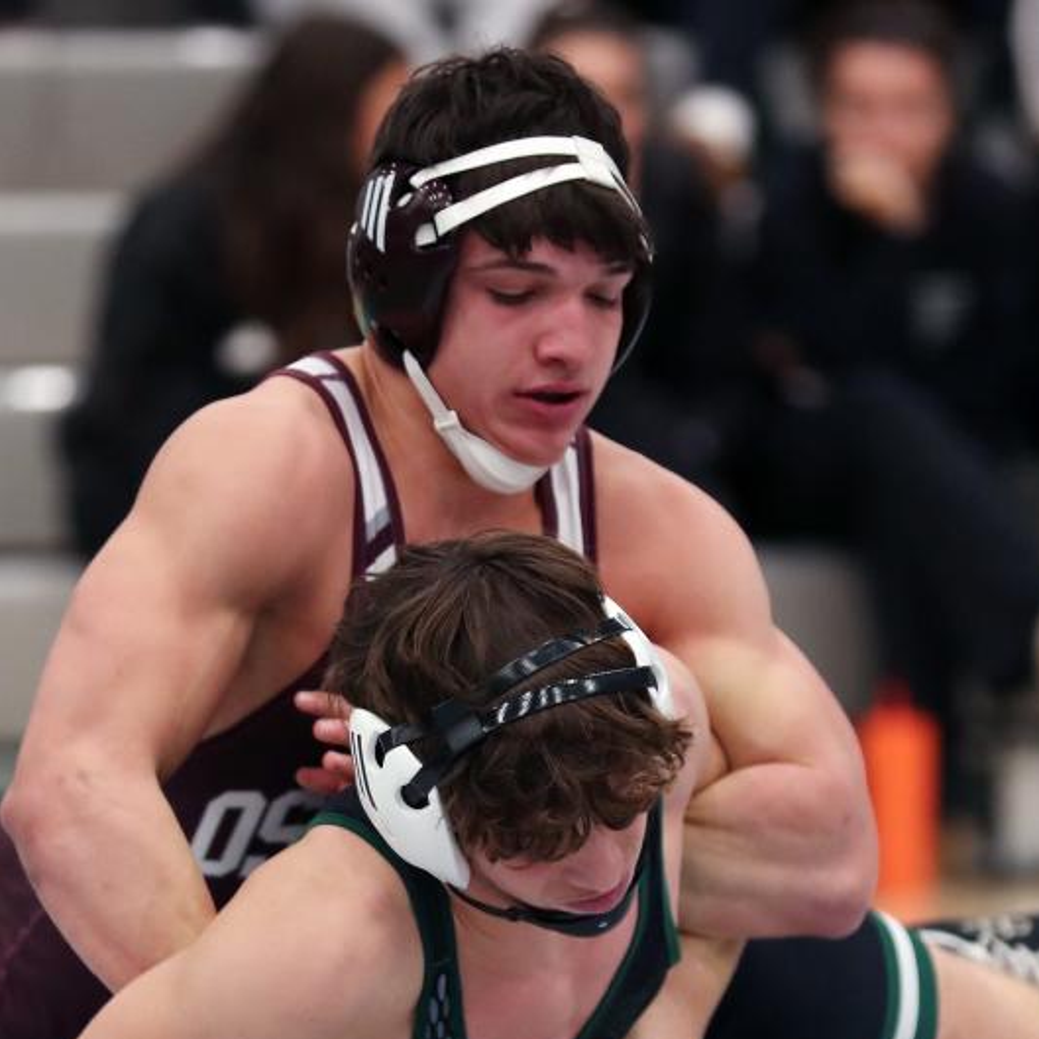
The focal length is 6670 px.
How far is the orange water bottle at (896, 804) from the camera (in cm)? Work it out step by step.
Opposite edges: (899, 693), (897, 913)
Actual size ≈ 35.7 cm
Size in pixels = √((899 − 897)² + (913 − 693)²) = 220 px
Distance from the camera = focal length × actual size / size in pixels = 6670 × 35.7 / 220 = 1082.4 cm
